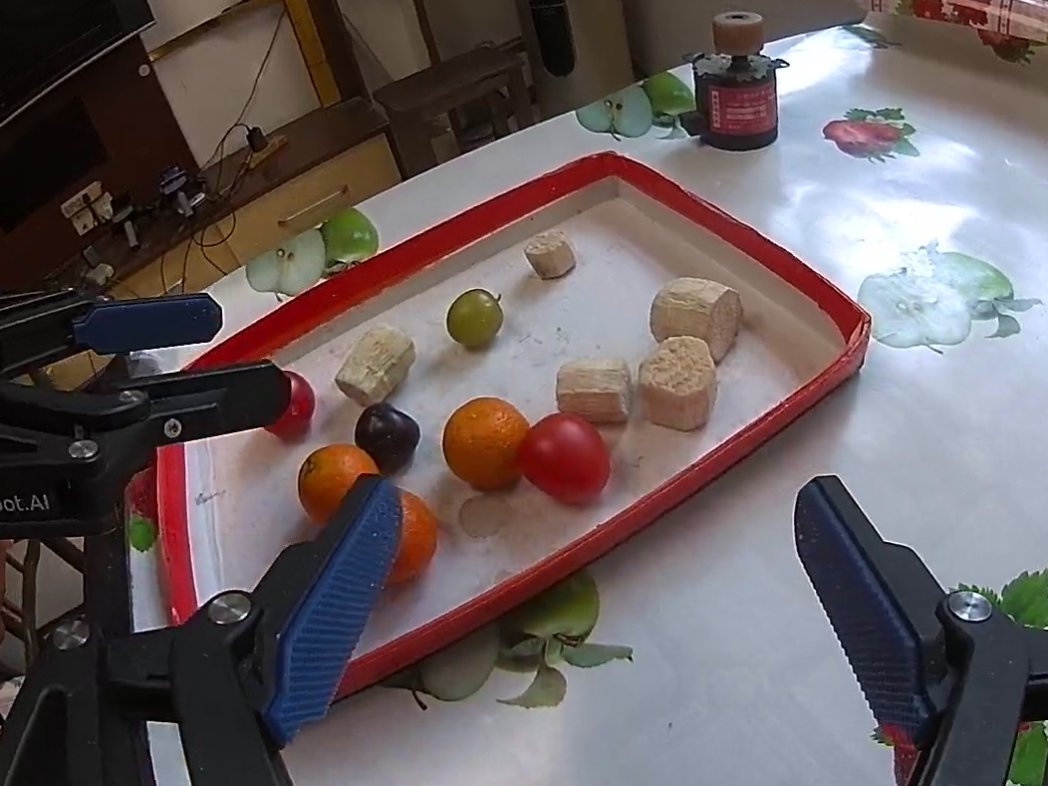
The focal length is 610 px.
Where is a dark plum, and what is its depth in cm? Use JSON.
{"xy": [388, 437], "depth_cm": 23.8}
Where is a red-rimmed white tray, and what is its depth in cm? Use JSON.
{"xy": [775, 258], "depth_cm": 27.3}
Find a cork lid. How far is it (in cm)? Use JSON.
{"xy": [738, 31], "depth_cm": 35.0}
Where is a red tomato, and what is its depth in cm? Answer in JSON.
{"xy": [565, 457], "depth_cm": 21.3}
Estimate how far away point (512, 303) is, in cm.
31.6
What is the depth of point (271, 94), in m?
1.803
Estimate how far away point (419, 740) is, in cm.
16.4
